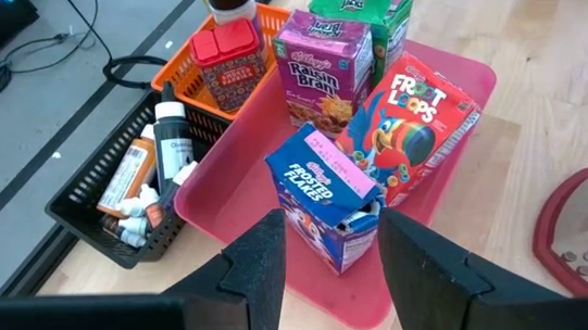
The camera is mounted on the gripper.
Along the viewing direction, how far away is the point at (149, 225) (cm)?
32.1 centimeters.
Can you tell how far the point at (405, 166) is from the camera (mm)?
278 millimeters.
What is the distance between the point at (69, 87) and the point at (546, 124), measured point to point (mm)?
1880 millimeters.
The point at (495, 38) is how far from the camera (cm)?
40.9 centimeters.
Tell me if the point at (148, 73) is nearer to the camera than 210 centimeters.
Yes.
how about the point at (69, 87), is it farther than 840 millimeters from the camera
Yes.
